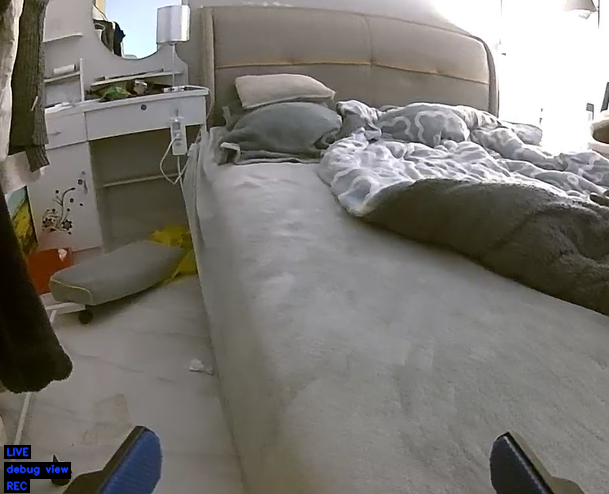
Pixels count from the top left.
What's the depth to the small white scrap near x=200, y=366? about 0.982 meters
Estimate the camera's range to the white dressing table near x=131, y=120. about 1.446 meters
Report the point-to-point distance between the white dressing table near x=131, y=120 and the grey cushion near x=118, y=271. about 0.596 meters
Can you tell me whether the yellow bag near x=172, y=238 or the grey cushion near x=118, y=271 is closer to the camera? the grey cushion
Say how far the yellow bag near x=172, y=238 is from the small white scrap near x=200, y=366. about 0.763 meters
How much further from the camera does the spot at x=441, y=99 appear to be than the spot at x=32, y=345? about 1.409 meters
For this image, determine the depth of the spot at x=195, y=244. about 1.276 meters
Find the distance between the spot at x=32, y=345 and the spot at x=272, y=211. about 0.462 meters
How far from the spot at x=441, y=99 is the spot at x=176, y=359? about 1.695 meters
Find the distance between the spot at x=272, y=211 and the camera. about 0.744 meters
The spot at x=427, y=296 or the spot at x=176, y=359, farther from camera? the spot at x=176, y=359
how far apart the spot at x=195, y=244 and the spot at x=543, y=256 about 1.040 meters
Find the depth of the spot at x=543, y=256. about 0.452 meters
